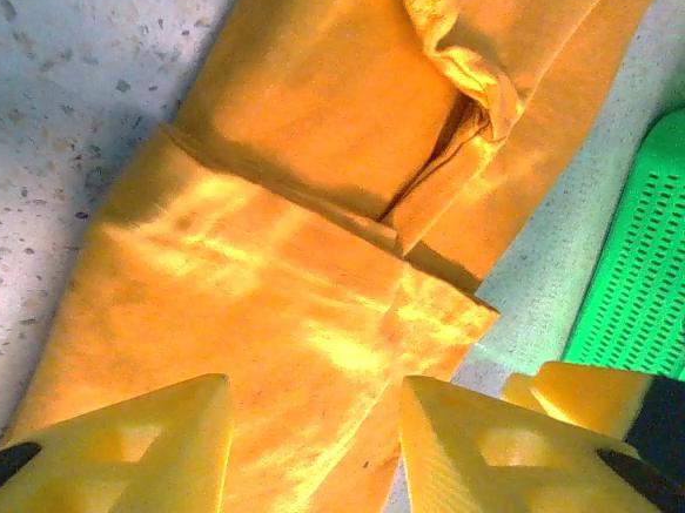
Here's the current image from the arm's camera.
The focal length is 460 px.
The side of the image the green basket at <629, 324> must move toward to reach the yellow cloth at <364, 85> is the left.
Distance to the camera of the green basket at <629, 324>, compared with the yellow cloth at <364, 85>: farther.
Gripper direction (vertical, image) to get closer to the yellow cloth at <364, 85>: up.
the on-screen vertical direction for getting the green basket at <629, 324> to the yellow cloth at <364, 85> is up
